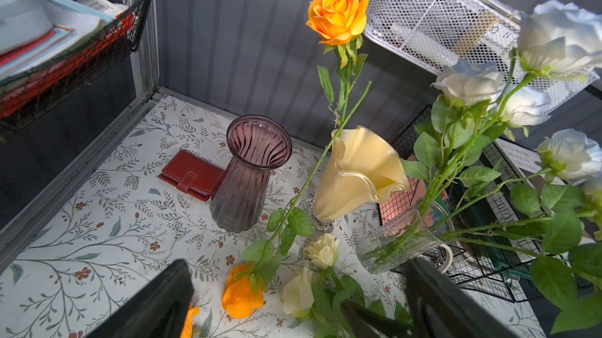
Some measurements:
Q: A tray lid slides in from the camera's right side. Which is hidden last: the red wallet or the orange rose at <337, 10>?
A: the red wallet
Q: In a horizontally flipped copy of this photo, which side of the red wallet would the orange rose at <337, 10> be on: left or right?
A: left
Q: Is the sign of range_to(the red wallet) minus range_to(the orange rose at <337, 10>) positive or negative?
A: positive
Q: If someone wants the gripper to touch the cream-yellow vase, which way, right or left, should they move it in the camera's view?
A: right
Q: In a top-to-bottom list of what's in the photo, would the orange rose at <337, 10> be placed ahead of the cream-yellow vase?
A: yes
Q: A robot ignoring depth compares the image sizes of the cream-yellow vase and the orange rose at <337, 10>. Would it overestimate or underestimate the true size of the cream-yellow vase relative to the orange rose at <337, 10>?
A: underestimate
